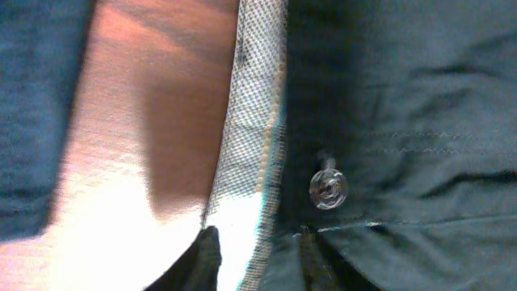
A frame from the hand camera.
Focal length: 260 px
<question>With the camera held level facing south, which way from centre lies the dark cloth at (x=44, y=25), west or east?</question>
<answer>east</answer>
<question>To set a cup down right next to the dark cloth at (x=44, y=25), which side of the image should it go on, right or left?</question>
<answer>left</answer>
